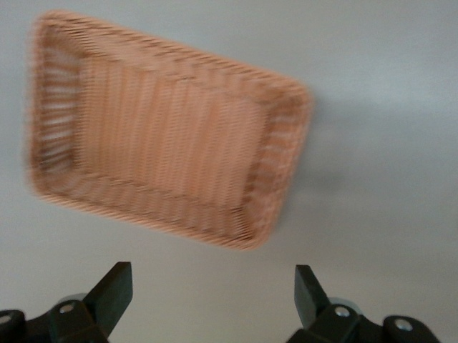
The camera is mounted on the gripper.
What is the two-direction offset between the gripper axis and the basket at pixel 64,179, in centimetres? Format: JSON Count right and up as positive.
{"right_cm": -23.5, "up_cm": 3.4}

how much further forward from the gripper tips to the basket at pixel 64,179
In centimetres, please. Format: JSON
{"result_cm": 24.5}

